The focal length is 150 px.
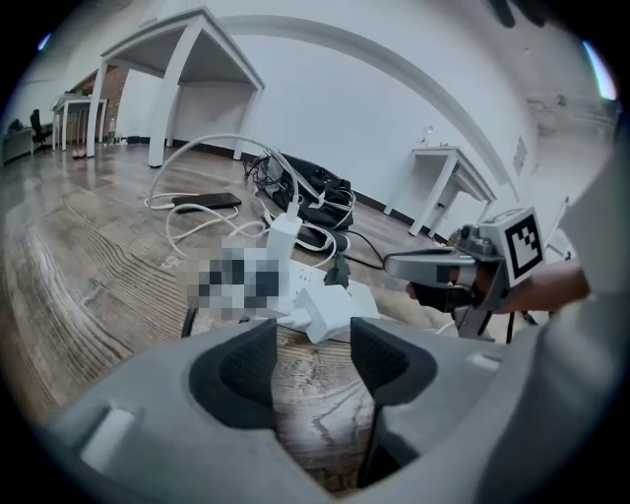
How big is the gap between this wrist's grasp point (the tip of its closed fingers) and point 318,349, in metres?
0.069

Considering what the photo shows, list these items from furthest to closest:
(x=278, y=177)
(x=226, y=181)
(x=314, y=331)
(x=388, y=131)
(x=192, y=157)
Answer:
(x=388, y=131)
(x=192, y=157)
(x=226, y=181)
(x=278, y=177)
(x=314, y=331)

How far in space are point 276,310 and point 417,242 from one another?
3.527ft

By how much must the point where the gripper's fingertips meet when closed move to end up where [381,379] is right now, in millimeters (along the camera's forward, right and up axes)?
(-55, 25, -11)

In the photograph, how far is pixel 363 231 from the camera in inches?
23.70

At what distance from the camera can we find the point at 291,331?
0.155 metres

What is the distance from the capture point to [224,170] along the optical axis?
704 mm

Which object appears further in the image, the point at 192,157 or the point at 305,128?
the point at 305,128

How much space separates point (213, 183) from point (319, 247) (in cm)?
49.4

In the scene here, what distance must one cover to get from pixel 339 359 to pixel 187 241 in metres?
0.279

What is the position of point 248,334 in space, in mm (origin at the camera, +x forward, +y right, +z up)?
(68, -35, -45)

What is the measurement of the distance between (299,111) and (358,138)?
59.2 cm

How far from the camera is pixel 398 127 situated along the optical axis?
3.545 feet

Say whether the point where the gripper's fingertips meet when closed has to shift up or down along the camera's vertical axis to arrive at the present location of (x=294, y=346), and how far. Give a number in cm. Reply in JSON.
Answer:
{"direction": "down", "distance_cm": 5.1}

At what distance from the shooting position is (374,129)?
1.113m

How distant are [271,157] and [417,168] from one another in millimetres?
1533

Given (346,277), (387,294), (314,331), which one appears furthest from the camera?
(387,294)

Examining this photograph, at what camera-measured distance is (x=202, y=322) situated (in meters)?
0.123

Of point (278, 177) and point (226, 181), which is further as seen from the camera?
point (226, 181)

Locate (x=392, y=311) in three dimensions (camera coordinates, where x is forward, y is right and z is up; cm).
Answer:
(24.4, 14.3, -11.6)

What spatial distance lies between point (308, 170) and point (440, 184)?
961 mm

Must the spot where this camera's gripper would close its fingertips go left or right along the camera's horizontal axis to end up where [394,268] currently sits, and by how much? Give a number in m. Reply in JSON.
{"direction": "right", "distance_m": 0.090}

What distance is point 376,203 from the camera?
1.488 meters

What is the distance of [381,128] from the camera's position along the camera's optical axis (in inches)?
43.42

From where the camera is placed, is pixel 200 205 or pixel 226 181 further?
pixel 226 181

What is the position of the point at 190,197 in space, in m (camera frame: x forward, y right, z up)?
(0.305, -0.319, 0.132)

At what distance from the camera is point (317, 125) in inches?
43.96
